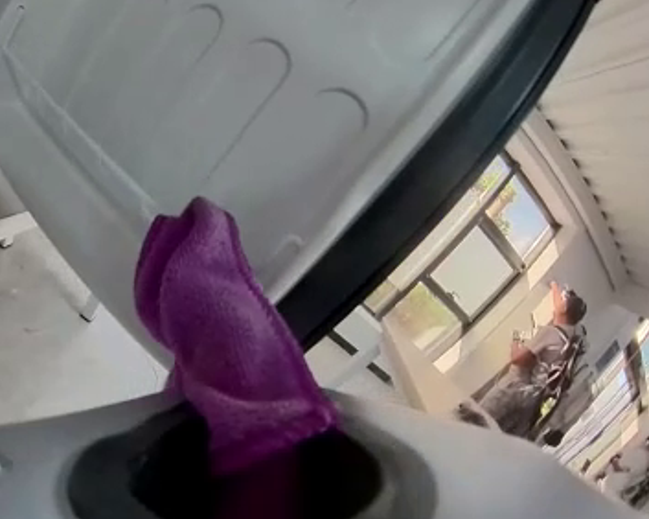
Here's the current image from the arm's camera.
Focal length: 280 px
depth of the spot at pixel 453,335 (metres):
3.1
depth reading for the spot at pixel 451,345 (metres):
3.1
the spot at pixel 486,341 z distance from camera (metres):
2.9
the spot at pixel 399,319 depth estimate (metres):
3.1
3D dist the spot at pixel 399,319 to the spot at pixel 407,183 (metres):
3.1
